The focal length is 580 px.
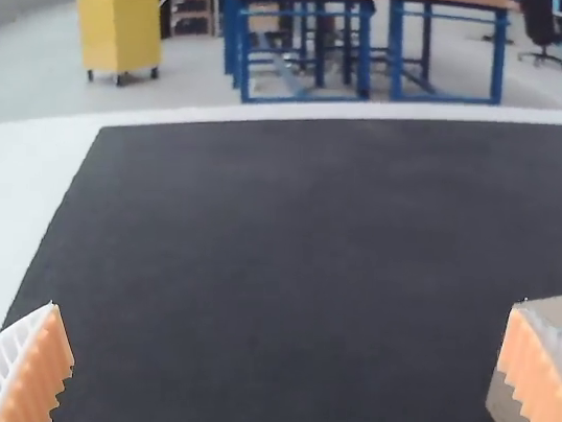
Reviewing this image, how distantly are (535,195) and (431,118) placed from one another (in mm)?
349

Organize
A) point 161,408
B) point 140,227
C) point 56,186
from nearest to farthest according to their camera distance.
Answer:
point 161,408 → point 140,227 → point 56,186

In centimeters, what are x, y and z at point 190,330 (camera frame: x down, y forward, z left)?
(9.4, 44.5, 7.2)

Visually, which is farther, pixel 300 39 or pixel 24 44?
pixel 24 44

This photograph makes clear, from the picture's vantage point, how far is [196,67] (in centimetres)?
519.1

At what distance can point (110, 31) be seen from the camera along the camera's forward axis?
453.3 cm

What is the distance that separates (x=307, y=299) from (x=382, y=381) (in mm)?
119

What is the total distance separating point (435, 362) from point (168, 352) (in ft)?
0.66

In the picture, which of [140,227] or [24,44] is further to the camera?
[24,44]

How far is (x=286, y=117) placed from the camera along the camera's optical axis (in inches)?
39.61

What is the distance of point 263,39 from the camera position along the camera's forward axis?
210.97 inches

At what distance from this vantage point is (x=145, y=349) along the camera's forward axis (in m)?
0.42

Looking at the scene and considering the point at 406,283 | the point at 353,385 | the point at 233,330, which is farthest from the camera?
the point at 406,283

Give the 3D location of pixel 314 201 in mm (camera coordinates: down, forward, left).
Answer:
(-12, 679, -40)

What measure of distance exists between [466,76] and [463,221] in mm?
4384

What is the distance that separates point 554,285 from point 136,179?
525mm

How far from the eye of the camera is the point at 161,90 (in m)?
4.37

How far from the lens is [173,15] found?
708.1 centimetres

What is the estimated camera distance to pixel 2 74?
540.7cm

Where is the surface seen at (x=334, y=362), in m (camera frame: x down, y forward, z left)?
(0.112, 0.413, -0.040)

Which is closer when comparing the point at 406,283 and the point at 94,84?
the point at 406,283

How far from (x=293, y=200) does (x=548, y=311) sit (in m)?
0.40

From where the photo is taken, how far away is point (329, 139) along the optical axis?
894 mm
